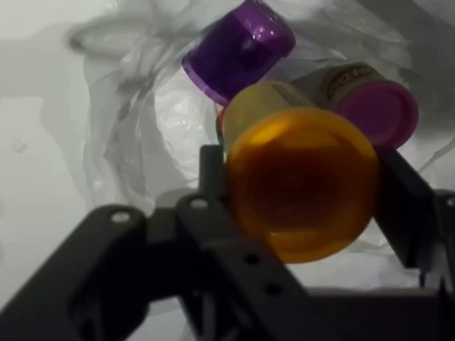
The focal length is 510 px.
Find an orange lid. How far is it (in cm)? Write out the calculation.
Location: (301, 187)
Endpoints: (247, 130), (360, 233)
Size in pixels = √((360 - 247)² + (233 - 130)²) = 153 px
Real size ≈ 4.7 cm
Distance = focal length × real size / size in pixels = 510 × 4.7 / 153 = 15.7 cm
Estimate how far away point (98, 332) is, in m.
0.10
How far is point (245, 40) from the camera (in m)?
0.30
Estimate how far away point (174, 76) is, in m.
0.34
